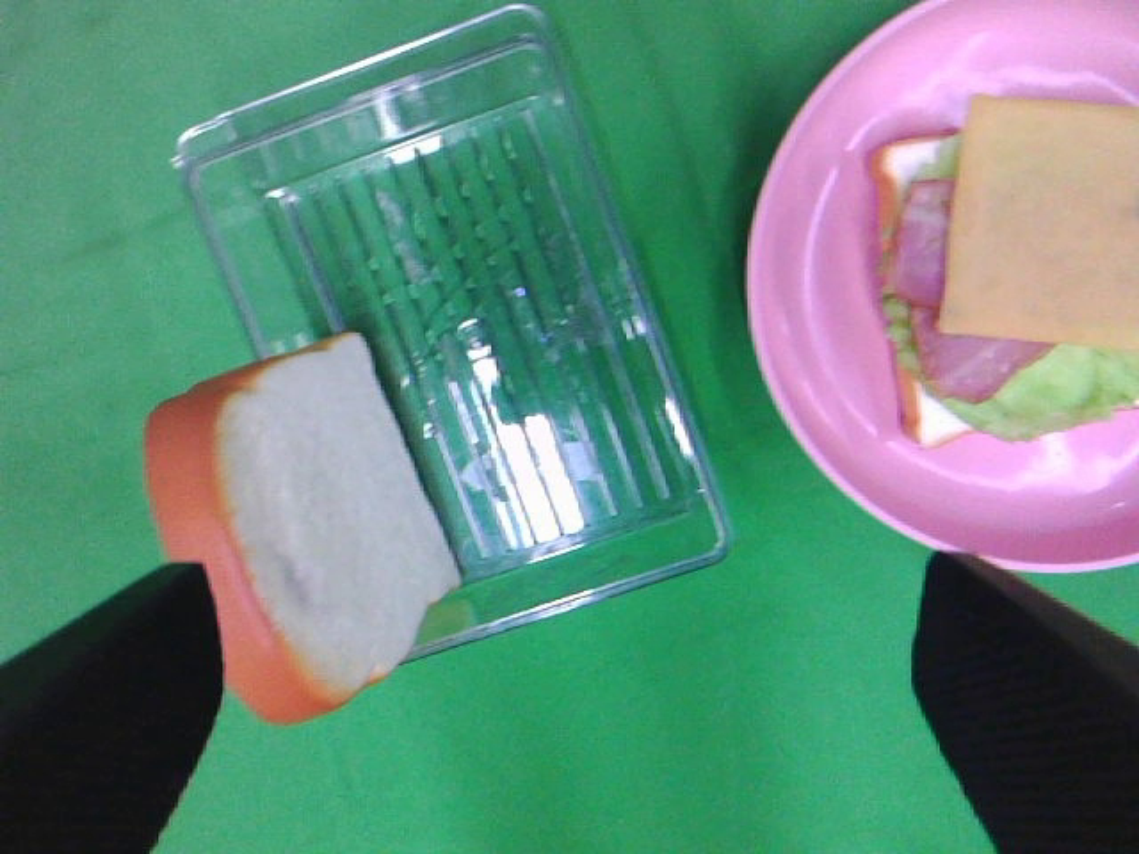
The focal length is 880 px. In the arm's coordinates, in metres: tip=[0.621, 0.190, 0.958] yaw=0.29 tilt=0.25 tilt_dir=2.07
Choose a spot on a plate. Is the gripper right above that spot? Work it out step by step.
Plate: pixel (1045, 506)
Spot straight below the gripper: (585, 402)
Gap right in the picture ≈ 0.173 m
Gap up in the picture ≈ -0.033 m
Picture right, in the arm's axes = (cos(yaw), sin(yaw)) = (cos(0.29), sin(0.29)) = (0.958, 0.286)
Picture up, in the arm's axes = (-sin(yaw), cos(yaw)) = (-0.286, 0.958)
Move = gap right × picture right + gap up × picture up = 0.173 × (0.958, 0.286) + (-0.033) × (-0.286, 0.958) = (0.175, 0.018) m
Target = tip + move = (0.621, 0.190) + (0.175, 0.018) = (0.796, 0.208) m
Length of the move = √(0.175² + 0.018²) = 0.176 m
Lined up (within 0.02 m)? 0.176 ≥ 0.02, so no
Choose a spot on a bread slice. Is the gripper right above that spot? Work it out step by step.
Bread slice: pixel (282, 481)
Spot straight below the gripper: (585, 402)
Gap right in the picture ≈ -0.081 m
Gap up in the picture ≈ -0.009 m
Picture right, in the arm's axes = (cos(yaw), sin(yaw)) = (cos(0.29), sin(0.29)) = (0.958, 0.286)
Picture up, in the arm's axes = (-sin(yaw), cos(yaw)) = (-0.286, 0.958)
Move = gap right × picture right + gap up × picture up = -0.081 × (0.958, 0.286) + (-0.009) × (-0.286, 0.958) = (-0.075, -0.032) m
Target = tip + move = (0.621, 0.190) + (-0.075, -0.032) = (0.546, 0.158) m
Length of the move = √((-0.075)² + (-0.032)²) = 0.082 m
Lined up (within 0.02 m)? 0.082 ≥ 0.02, so no
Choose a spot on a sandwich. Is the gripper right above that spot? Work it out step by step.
Sandwich: pixel (1006, 212)
Spot straight below the gripper: (585, 402)
Gap right in the picture ≈ 0.141 m
Gap up in the picture ≈ 0.073 m
Picture right, in the arm's axes = (cos(yaw), sin(yaw)) = (cos(0.29), sin(0.29)) = (0.958, 0.286)
Picture up, in the arm's axes = (-sin(yaw), cos(yaw)) = (-0.286, 0.958)
Move = gap right × picture right + gap up × picture up = 0.141 × (0.958, 0.286) + 0.073 × (-0.286, 0.958) = (0.114, 0.110) m
Target = tip + move = (0.621, 0.190) + (0.114, 0.110) = (0.735, 0.300) m
Length of the move = √(0.114² + 0.110²) = 0.158 m
Lined up (within 0.02 m)? 0.158 ≥ 0.02, so no
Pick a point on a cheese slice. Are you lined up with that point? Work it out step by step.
Cheese slice: pixel (1042, 267)
Spot straight below the gripper: (585, 402)
Gap right in the picture ≈ 0.153 m
Gap up in the picture ≈ 0.055 m
Picture right, in the arm's axes = (cos(yaw), sin(yaw)) = (cos(0.29), sin(0.29)) = (0.958, 0.286)
Picture up, in the arm's axes = (-sin(yaw), cos(yaw)) = (-0.286, 0.958)
Move = gap right × picture right + gap up × picture up = 0.153 × (0.958, 0.286) + 0.055 × (-0.286, 0.958) = (0.131, 0.096) m
Target = tip + move = (0.621, 0.190) + (0.131, 0.096) = (0.752, 0.286) m
Length of the move = √(0.131² + 0.096²) = 0.162 m
Lined up (within 0.02 m)? 0.162 ≥ 0.02, so no
